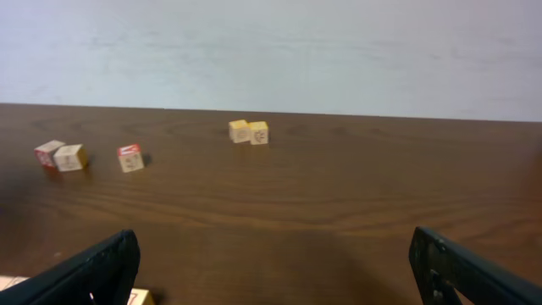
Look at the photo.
Looking through the camera, the spot at pixel (100, 60) is about 572 mm away.
The depth at the spot at pixel (527, 155) is 445 mm.
Going straight from the spot at pixel (467, 16) to the spot at pixel (527, 155) covers 251 mm.
Comparing how far the spot at pixel (222, 47) and the spot at pixel (267, 261) are from the camera, the nearer is the spot at pixel (267, 261).
Comparing the spot at pixel (465, 92) with the spot at pixel (104, 161), the nearer to the camera is the spot at pixel (104, 161).
The spot at pixel (467, 16) is at a depth of 464 mm.
Straight-line distance, the spot at pixel (104, 161) to the spot at pixel (465, 92): 660 mm.
